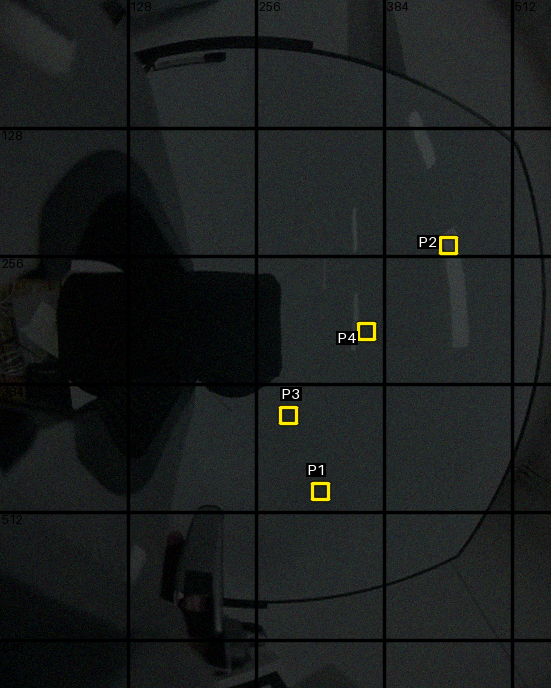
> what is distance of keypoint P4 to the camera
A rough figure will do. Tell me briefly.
Close to 24 cm.
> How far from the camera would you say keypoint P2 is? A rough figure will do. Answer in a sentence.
The depth is 22 cm.
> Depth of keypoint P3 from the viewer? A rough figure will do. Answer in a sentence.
The depth is 25 cm.
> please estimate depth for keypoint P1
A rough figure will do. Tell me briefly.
Estimated at 27 cm.
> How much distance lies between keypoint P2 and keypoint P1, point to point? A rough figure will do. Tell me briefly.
Close to 40 cm.
